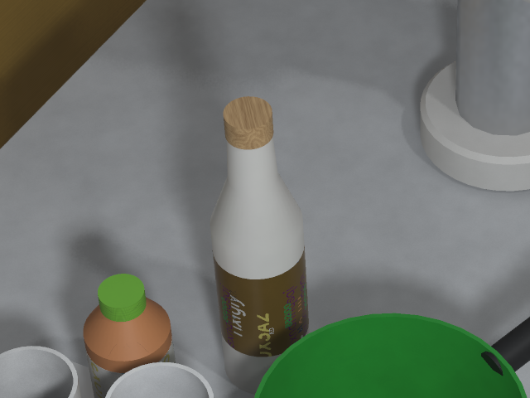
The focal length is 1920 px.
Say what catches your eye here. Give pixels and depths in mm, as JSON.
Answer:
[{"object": "bottle", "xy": [257, 249], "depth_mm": 1215}]

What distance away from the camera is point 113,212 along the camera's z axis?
144.8 centimetres

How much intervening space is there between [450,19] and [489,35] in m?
0.22

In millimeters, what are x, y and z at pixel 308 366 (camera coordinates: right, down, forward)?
(28, 108, 1234)

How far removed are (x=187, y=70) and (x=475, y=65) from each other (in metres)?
0.27

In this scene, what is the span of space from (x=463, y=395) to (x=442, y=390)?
0.053 ft

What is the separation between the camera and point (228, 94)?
1538 mm

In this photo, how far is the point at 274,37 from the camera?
5.207 feet

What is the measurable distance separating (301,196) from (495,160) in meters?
0.15

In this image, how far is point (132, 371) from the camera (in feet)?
3.99

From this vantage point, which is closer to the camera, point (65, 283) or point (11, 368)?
point (11, 368)

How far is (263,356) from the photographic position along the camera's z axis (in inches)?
50.54

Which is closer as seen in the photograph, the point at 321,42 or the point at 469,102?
the point at 469,102

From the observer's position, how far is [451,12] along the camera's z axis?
5.242 feet

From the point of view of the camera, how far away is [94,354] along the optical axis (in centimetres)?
123.9

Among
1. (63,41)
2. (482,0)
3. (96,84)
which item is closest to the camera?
(482,0)

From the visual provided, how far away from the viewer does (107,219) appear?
4.737ft

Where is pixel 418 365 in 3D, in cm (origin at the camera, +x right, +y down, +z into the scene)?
(10.0, 10.8, 125.4)
